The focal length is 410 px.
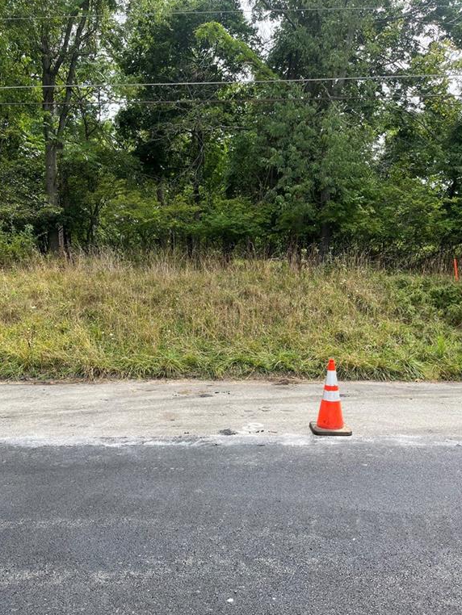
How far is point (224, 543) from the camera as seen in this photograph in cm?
232

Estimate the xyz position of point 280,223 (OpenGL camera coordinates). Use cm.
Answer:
(152, 257, -1262)

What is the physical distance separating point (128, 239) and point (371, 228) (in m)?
8.08

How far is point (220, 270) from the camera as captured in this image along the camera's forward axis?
10092 mm

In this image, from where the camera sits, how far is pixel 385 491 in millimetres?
2843

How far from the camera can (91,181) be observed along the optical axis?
1685cm

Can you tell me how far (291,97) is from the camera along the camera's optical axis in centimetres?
1156

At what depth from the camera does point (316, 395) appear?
5.23 m

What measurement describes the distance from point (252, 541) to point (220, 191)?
14427 millimetres

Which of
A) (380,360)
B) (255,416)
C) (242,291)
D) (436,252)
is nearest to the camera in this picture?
(255,416)

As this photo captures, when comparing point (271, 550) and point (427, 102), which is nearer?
point (271, 550)

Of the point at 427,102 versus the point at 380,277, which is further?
the point at 427,102

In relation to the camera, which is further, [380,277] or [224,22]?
[224,22]

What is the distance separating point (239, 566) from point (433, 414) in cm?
316

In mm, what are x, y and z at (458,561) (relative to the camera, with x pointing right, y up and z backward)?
(1197, -1337, -2169)

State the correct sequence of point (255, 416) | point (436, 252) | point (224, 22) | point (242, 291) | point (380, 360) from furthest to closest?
point (224, 22), point (436, 252), point (242, 291), point (380, 360), point (255, 416)

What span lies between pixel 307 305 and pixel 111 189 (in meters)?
10.3

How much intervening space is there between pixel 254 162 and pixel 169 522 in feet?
42.9

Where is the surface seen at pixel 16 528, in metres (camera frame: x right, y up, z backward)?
(-1.28, -1.32, -2.46)

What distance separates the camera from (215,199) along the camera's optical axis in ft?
47.7

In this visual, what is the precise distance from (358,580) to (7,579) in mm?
1742

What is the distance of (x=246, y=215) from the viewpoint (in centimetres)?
1303

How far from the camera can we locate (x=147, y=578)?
2.06 metres
